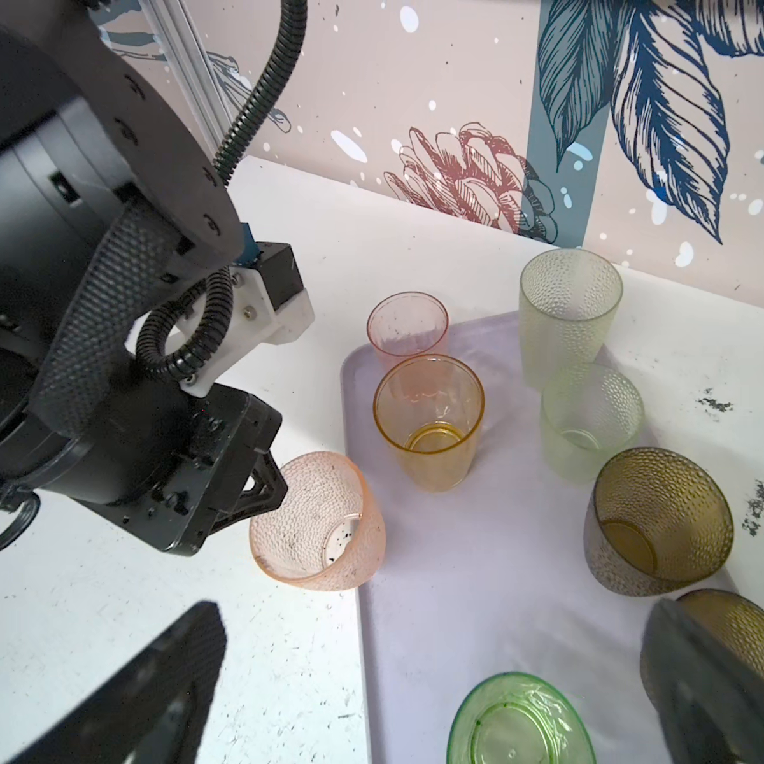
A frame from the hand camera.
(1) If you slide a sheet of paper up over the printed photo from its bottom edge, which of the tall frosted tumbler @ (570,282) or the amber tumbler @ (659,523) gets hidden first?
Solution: The amber tumbler.
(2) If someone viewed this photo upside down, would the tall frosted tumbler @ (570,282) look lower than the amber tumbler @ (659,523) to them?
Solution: Yes.
